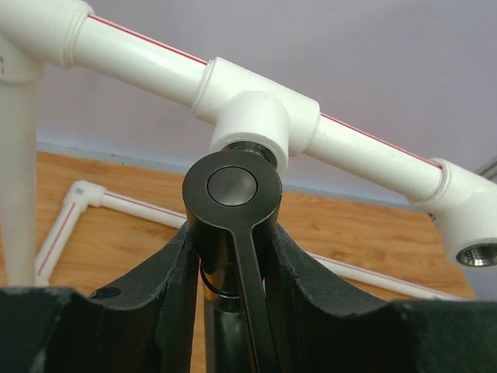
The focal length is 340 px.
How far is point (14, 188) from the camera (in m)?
0.232
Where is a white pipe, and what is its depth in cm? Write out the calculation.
Position in the image: (115, 51)
Endpoints: (78, 37), (199, 82)
Size in pixels = √((199 − 78)² + (82 − 37)²) = 129 px
True size ≈ 5.7 cm
Depth = focal length × true size / size in pixels = 340 × 5.7 / 129 = 15.0 cm
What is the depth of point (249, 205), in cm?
10.4
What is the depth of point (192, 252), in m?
0.109
